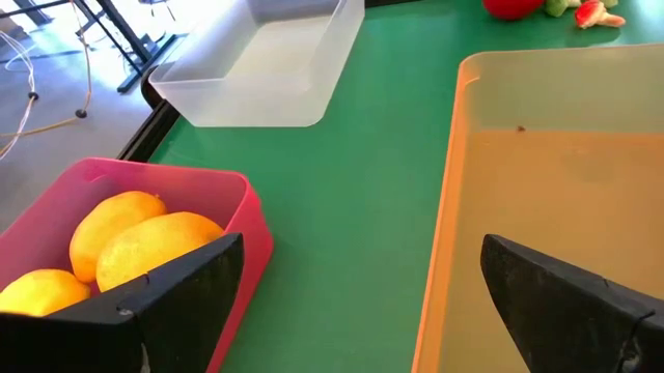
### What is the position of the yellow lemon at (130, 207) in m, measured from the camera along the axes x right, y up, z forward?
[-0.160, -0.015, 0.261]

